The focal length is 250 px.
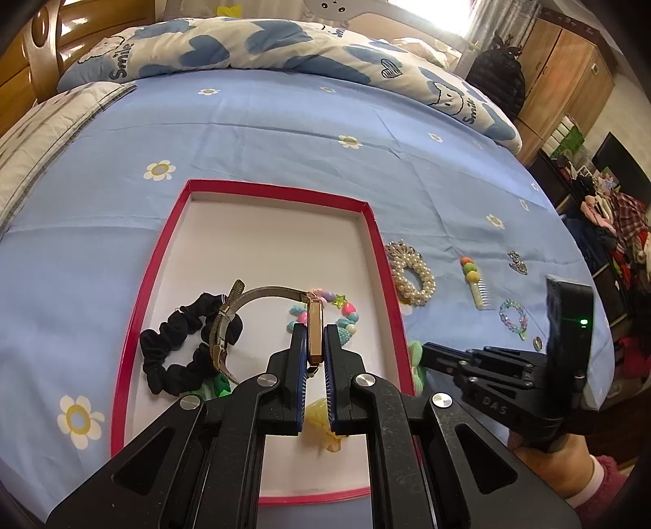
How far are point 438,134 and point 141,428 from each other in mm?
857

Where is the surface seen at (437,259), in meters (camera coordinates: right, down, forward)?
(0.161, -0.012, 0.302)

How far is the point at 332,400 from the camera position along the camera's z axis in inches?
2.94

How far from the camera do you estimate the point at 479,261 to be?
0.326 meters

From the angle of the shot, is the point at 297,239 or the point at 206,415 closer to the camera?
the point at 206,415

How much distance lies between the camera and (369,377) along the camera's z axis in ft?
0.260

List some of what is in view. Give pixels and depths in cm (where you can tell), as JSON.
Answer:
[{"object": "silver brooch", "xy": [518, 262], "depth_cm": 36.4}, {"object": "small ring", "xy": [538, 343]}, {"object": "black scrunchie", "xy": [175, 349], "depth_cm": 16.7}, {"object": "gold watch", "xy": [314, 333], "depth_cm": 11.5}, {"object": "pastel bead bracelet", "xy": [513, 318]}, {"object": "red tray", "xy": [374, 227], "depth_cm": 26.8}]

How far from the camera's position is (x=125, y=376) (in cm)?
12.7

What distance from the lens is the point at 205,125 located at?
0.351m

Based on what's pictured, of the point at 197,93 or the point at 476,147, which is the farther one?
the point at 476,147

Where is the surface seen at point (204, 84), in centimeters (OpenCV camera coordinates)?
(-27.3, -45.7, 45.9)

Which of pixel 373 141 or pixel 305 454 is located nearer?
pixel 305 454

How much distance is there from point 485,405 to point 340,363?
124 mm

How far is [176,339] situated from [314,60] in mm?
811

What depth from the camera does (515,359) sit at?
0.169 m

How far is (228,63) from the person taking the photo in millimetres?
534

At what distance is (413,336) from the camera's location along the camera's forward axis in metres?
0.229

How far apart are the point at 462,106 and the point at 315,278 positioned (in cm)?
99.6
